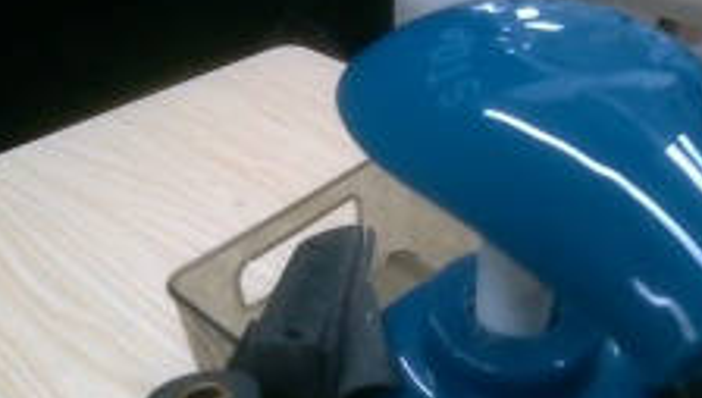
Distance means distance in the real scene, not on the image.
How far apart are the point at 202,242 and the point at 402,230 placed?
5.13 inches

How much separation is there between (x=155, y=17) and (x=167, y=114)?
2.502ft

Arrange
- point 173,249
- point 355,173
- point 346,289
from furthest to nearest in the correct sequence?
1. point 173,249
2. point 355,173
3. point 346,289

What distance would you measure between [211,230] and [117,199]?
0.080 m

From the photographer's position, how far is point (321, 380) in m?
0.072

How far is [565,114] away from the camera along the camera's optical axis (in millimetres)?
61

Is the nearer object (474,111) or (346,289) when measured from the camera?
(474,111)

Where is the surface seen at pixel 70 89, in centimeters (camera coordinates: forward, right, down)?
(118.9, -45.7, -17.9)

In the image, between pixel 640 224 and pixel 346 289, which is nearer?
pixel 640 224

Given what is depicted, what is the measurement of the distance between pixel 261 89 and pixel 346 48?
0.983 m

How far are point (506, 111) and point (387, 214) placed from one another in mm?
329

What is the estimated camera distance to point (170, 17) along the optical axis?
1.301 metres

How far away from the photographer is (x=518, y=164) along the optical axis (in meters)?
0.060

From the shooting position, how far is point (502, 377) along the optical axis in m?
0.070

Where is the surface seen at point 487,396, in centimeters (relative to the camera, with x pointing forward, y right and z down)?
(7.2, 1.5, 2.1)

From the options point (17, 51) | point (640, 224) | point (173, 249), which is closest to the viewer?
point (640, 224)

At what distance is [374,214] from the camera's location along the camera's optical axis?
1.256 feet

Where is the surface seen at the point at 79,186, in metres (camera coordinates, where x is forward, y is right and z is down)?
(0.500, -0.187, -0.008)

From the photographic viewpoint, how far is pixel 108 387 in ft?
1.156

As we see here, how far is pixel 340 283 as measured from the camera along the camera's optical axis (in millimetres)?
85

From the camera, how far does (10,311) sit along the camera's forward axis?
1.320 ft

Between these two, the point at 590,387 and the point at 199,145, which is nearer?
the point at 590,387

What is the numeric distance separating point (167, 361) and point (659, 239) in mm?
341
